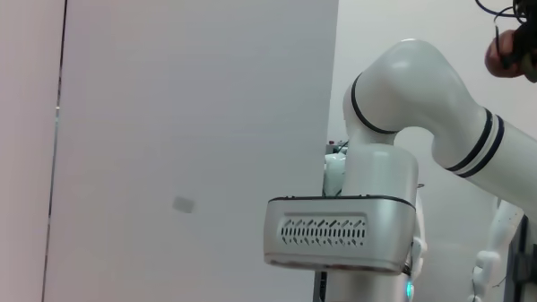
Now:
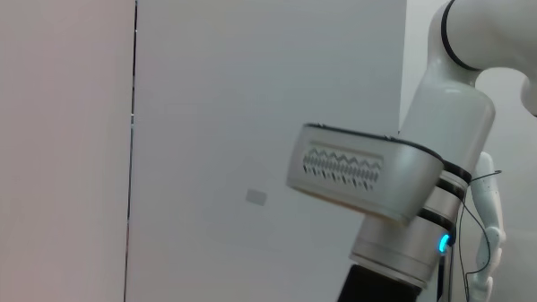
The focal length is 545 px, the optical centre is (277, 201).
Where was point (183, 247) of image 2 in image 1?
[106, 254]
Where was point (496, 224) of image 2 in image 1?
[418, 235]
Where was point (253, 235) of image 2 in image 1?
[180, 243]
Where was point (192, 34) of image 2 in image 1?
[124, 37]
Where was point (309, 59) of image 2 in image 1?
[242, 71]
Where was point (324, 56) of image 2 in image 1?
[257, 68]
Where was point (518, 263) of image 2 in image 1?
[438, 273]
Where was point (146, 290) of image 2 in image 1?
[65, 297]
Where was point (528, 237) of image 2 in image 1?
[448, 248]
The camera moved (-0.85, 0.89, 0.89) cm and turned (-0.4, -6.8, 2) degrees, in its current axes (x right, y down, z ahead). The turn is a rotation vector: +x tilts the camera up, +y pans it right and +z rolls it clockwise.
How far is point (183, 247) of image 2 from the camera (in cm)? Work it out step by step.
Same point in image 1: (106, 254)
Lens distortion: small
With the camera's turn undone = (106, 254) rotated by (0.4, 6.8, -2) degrees = (177, 253)
Shift in x = 177 - 183 = -6 px, too small to triangulate
Estimated depth ~ 84.6 cm
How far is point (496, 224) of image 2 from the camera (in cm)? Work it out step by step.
Same point in image 1: (418, 235)
Lens distortion: small
With the camera's turn undone = (418, 235) rotated by (0.4, 6.8, -2) degrees = (491, 226)
Shift in x = 491 - 496 = -5 px, too small to triangulate
Estimated depth ~ 230.5 cm
